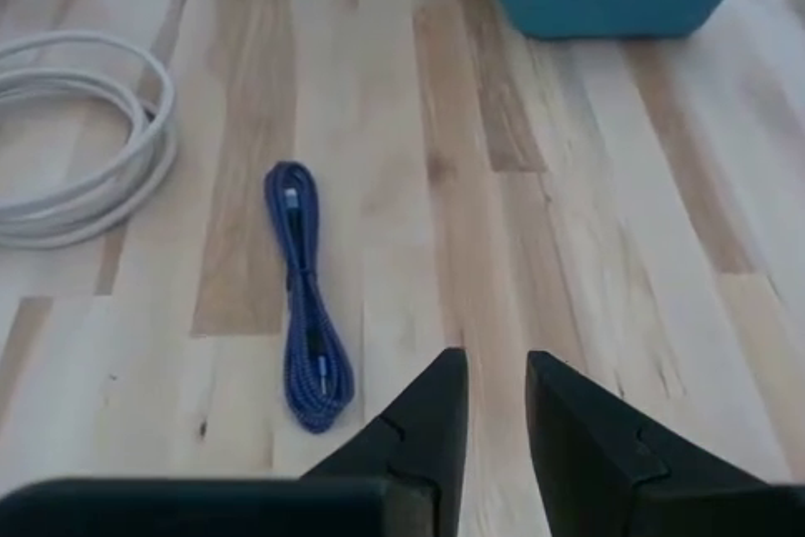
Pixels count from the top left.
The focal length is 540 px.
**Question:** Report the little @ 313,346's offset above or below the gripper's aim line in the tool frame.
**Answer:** down: 7.0 centimeters

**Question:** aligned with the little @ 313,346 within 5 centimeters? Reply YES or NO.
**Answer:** NO

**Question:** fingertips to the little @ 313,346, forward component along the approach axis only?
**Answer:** 14.7 centimeters

